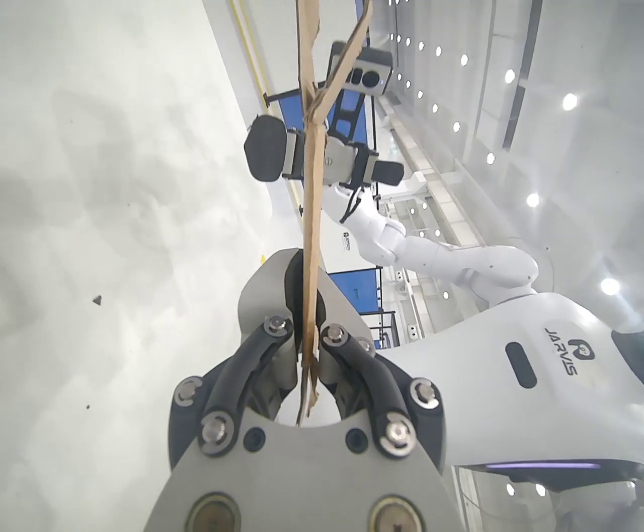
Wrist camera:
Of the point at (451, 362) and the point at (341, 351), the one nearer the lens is the point at (341, 351).
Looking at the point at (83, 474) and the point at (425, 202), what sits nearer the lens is the point at (83, 474).
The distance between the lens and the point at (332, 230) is 398 cm.
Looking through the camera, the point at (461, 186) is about 519 cm away.
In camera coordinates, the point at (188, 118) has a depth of 35 cm.
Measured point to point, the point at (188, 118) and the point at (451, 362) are 58 cm apart.
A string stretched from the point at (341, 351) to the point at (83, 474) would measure 23 cm.
